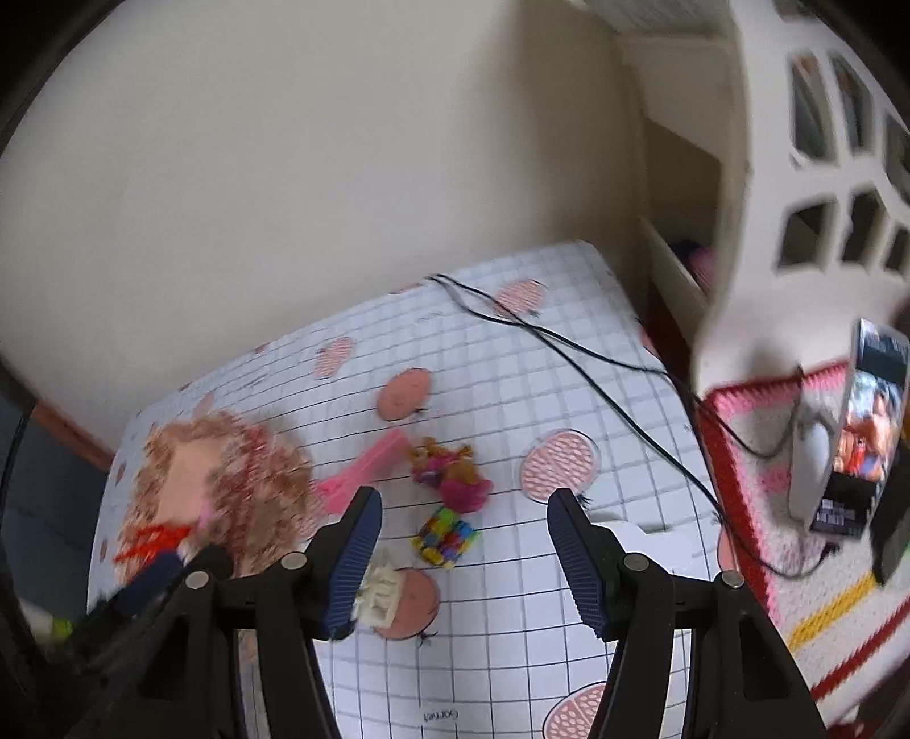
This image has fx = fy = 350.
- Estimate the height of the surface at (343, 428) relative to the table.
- ~0.0 in
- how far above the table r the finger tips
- ~6.0 in
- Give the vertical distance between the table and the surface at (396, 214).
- ~4.0 in
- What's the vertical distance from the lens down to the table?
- ~10.8 in
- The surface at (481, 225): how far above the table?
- ~1.8 in
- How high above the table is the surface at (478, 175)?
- ~4.7 in
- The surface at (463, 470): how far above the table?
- ~1.5 in
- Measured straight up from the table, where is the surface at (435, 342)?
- ~0.0 in
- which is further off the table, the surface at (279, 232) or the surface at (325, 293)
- the surface at (279, 232)
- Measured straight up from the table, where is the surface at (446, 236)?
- ~1.8 in
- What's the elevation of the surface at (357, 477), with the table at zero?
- ~0.7 in
